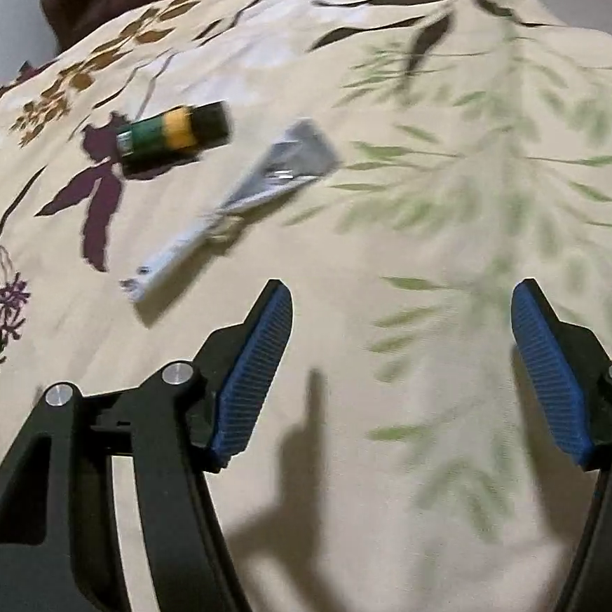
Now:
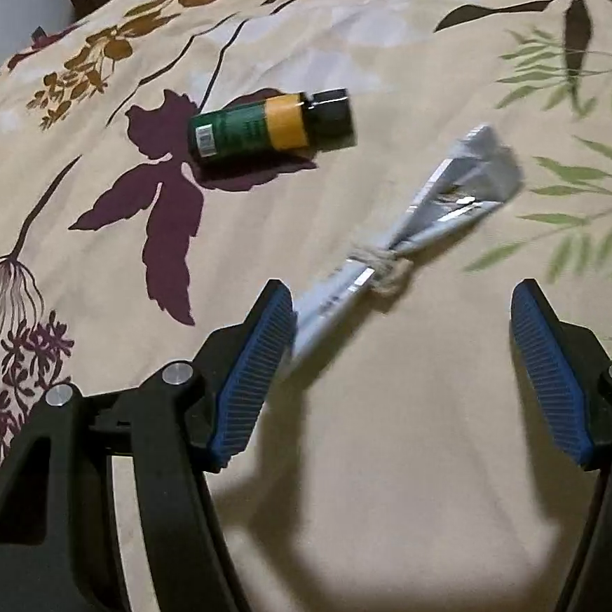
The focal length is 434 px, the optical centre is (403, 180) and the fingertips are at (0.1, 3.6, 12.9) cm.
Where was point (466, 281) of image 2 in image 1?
[280, 233]
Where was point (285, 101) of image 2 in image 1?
[179, 113]
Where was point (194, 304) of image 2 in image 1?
[109, 258]
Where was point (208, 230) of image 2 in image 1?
[123, 208]
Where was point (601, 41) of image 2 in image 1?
[446, 45]
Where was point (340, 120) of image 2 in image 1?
[213, 124]
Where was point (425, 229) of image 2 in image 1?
[251, 195]
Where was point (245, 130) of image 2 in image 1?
[151, 135]
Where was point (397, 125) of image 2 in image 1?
[264, 126]
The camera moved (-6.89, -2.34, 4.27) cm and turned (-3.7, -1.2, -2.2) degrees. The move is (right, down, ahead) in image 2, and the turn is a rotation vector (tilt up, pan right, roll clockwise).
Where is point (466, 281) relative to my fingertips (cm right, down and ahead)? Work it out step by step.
Same point in image 1: (280, 233)
Lens distortion: small
Without the rotation = (280, 233) rotated by (3.7, 1.2, 2.2) degrees = (289, 200)
Parallax in x = 289 - 466 = -177 px
Pixels from centre = 289 - 403 = -114 px
Depth = (focal length * move right - pixels from centre * move ahead) / parallax = (434 * (-6.89) - (-114) * 4.27) / (-177) = (-2990.26 - (-486.78)) / (-177) = -2503.48 / (-177) = 14.1 cm
Right of the camera = (x - centre x) * depth / focal length = (466 - 403) * 14.1 / 434 = 2.0 cm
Down from the camera = (y - centre y) * depth / focal length = (281 - 180) * 14.1 / 434 = 3.3 cm
Offset = (right, down, depth) - fingertips = (2.0, 3.3, 14.1) - (0.1, 3.6, 12.9) = (1.9, -0.3, 1.2) cm
If I closed now, would that point be between the fingertips? maybe
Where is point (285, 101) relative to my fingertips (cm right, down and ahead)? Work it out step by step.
Same point in image 1: (179, 113)
Lens distortion: too large to triangulate
Depth by eye ≈ 16.7 cm
Right of the camera ≈ -4.7 cm
Down from the camera ≈ -3.2 cm
Offset = (right, down, depth) - fingertips = (-4.7, -3.2, 16.7) - (0.1, 3.6, 12.9) = (-4.8, -6.8, 3.8) cm
If I closed now, would that point be between the fingertips? no
